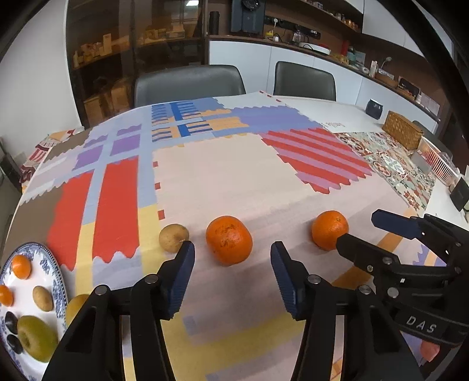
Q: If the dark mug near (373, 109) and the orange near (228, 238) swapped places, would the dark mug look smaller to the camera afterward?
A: No
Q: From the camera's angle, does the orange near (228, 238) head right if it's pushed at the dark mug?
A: Yes
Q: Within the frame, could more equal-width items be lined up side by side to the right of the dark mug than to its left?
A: No
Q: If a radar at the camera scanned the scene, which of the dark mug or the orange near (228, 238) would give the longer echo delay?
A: The dark mug
